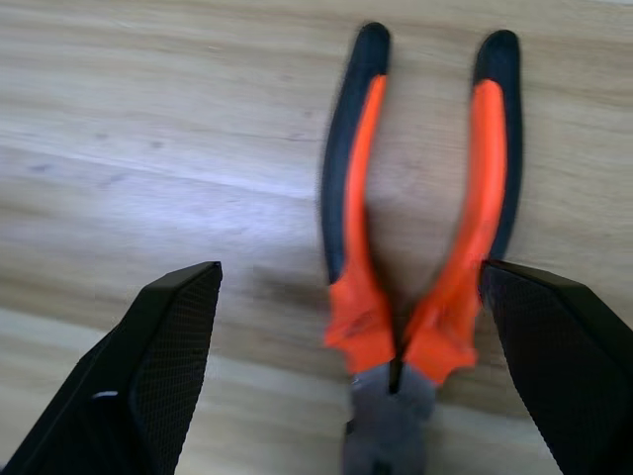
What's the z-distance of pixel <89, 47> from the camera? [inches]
6
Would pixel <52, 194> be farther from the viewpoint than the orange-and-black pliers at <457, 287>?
yep
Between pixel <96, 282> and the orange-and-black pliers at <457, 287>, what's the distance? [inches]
5
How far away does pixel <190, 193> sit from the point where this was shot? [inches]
5
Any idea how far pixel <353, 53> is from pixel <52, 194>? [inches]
5
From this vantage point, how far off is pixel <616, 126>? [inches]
5
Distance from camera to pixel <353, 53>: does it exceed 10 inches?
nope
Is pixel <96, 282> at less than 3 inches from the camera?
nope
